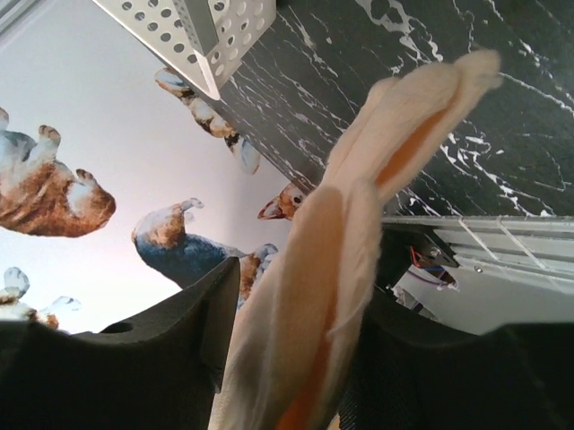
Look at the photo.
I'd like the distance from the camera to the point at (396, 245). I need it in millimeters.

The camera is 496 millimeters from the point at (396, 245).

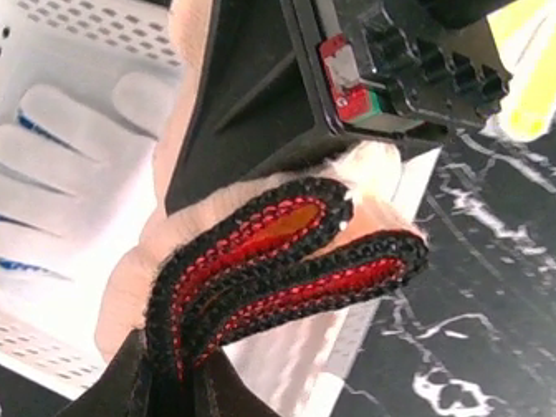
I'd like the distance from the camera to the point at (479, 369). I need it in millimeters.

The camera is 386 millimeters from the point at (479, 369).

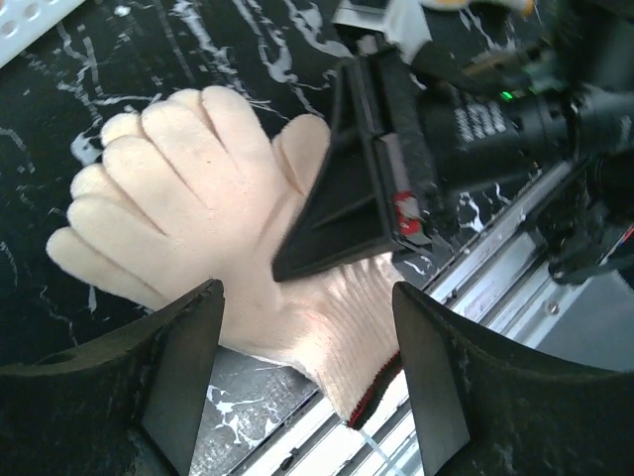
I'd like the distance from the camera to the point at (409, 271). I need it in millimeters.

The camera is 272 millimeters from the point at (409, 271).

